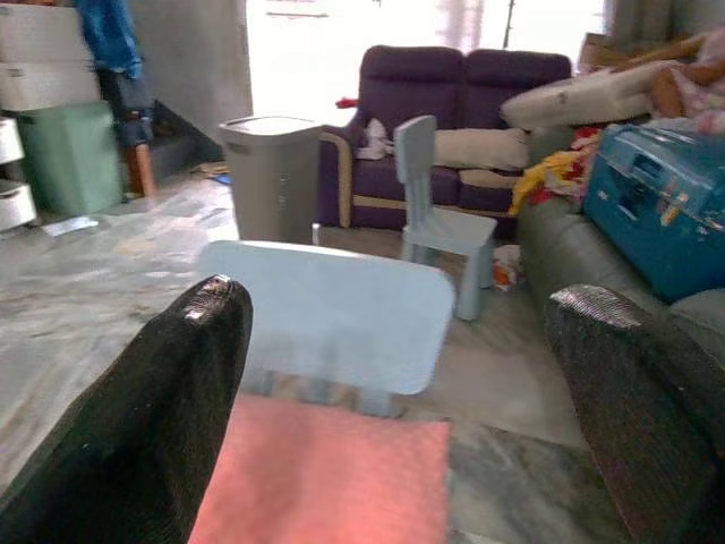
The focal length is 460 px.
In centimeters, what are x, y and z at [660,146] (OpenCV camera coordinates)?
(68.0, -27.0, 105.2)

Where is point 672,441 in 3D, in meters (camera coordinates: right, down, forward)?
(0.043, 0.025, 0.065)

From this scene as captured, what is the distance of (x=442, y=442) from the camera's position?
615mm

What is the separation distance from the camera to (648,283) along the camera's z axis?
987 millimetres

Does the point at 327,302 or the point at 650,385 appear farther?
the point at 327,302

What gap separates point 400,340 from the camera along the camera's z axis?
64.8 cm

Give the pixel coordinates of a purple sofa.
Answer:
(453,79)

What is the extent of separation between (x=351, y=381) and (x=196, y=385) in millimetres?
627

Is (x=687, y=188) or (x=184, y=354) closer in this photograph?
(x=184, y=354)

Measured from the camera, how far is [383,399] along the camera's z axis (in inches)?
26.57

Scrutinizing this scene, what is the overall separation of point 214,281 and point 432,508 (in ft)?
1.75

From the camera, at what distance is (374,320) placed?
64.8cm

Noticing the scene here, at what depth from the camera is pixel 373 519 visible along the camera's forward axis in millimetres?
508

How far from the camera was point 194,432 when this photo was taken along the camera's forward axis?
0.07 m

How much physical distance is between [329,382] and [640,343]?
650 millimetres

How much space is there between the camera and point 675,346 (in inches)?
2.78

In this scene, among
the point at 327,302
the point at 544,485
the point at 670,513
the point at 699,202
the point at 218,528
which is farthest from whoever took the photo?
the point at 544,485

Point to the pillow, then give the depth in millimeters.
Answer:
(330, 482), 535 millimeters

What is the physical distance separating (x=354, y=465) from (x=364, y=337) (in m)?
0.17
